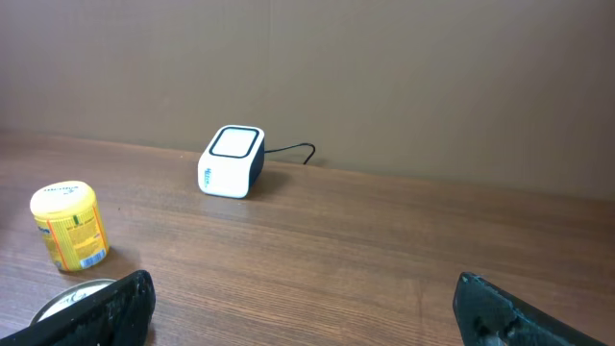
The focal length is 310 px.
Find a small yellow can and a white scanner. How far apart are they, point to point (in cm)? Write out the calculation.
Small yellow can: pixel (67, 226), depth ≈ 32.9 cm
White scanner: pixel (232, 162), depth ≈ 50.6 cm
Difference across the image ≈ 15.3 cm
Depth difference = 50.6 - 32.9 = 17.7 cm
Distance = √(difference across the image² + depth difference²) = √(15.3² + 17.7²) = 23.4 cm
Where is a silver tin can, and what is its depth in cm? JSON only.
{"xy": [66, 297], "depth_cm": 28.1}
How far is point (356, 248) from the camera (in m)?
0.414
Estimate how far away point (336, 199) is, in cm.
53.1
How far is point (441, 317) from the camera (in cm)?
31.7
